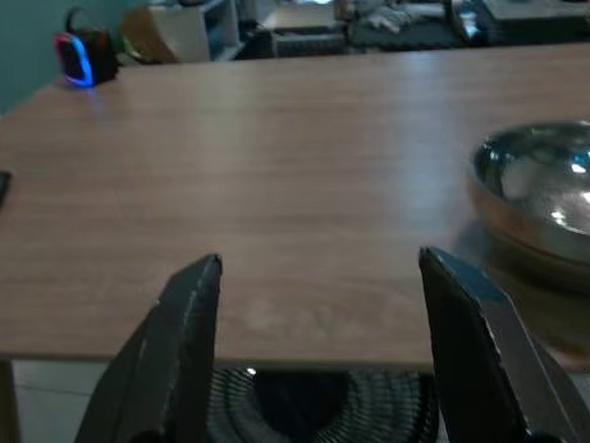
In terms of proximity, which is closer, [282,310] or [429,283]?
[429,283]

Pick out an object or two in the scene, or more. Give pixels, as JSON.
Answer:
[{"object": "metal bowl", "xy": [584, 199]}]

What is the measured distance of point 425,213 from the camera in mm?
426

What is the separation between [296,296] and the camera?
0.363 metres

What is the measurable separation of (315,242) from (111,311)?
16.1cm

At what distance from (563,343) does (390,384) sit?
1.512ft

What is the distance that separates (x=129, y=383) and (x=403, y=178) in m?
0.438

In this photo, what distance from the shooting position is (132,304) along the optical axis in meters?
0.364

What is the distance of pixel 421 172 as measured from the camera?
1.616ft

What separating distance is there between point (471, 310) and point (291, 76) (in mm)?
798

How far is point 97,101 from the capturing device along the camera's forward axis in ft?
2.640

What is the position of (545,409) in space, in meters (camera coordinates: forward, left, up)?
(0.069, -0.033, -0.024)

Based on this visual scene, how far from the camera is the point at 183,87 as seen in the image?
0.841 m

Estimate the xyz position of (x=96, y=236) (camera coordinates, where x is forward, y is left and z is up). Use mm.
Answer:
(452, 174, -13)

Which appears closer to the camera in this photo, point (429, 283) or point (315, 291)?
point (429, 283)

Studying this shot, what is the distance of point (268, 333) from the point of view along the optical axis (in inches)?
13.25

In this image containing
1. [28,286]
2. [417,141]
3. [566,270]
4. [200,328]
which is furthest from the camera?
[417,141]

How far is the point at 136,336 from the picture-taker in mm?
81
